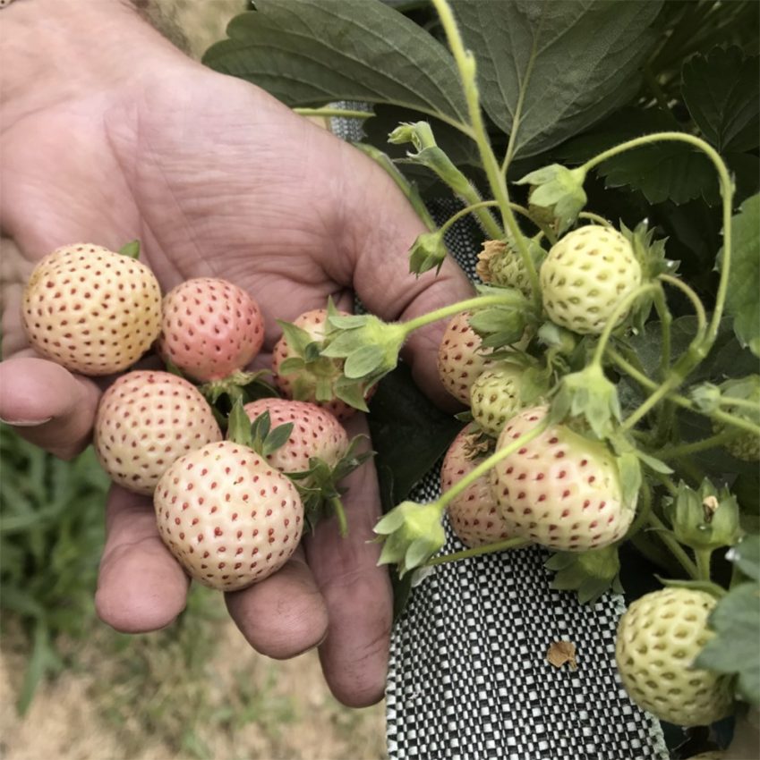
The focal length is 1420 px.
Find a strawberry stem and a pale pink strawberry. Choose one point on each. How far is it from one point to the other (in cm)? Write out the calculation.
Strawberry stem: at (490, 464), depth ~ 25.6 cm
Pale pink strawberry: at (228, 516), depth ~ 32.0 cm
Gap across the image ~ 5.6 cm
Depth gap = 32.0 - 25.6 = 6.4 cm
Total distance = sqrt(gap across the image**2 + depth gap**2) = sqrt(5.6**2 + 6.4**2) = 8.5 cm
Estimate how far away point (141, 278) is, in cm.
36.9
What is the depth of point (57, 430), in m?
0.350
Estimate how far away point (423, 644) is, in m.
0.334
